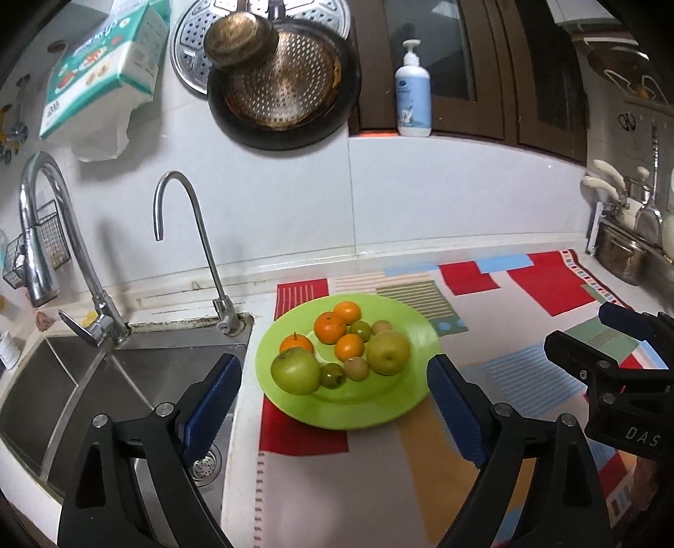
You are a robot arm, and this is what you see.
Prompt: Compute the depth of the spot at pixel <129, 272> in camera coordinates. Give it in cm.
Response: 42.3

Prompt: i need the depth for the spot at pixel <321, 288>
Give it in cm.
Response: 43.3

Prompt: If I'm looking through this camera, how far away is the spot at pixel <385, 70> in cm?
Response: 34.5

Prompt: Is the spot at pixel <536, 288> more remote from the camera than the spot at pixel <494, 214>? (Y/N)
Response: N

